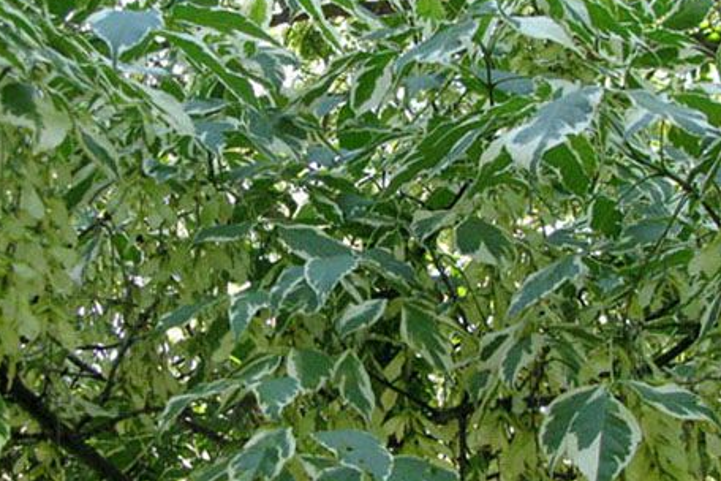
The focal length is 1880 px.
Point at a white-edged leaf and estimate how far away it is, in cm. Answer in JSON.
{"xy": [549, 125], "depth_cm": 112.1}
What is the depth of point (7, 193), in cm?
116.8
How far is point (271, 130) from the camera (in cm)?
137.4
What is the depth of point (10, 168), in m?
1.167
